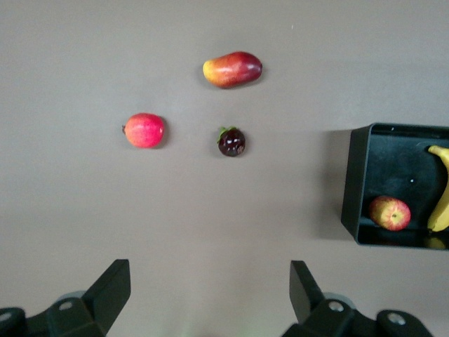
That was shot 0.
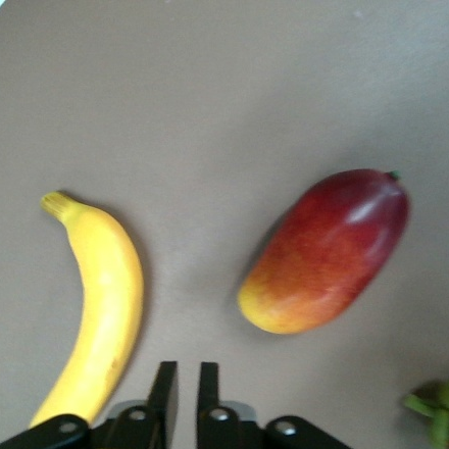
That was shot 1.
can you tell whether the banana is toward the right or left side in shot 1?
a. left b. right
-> a
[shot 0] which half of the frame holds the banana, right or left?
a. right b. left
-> a
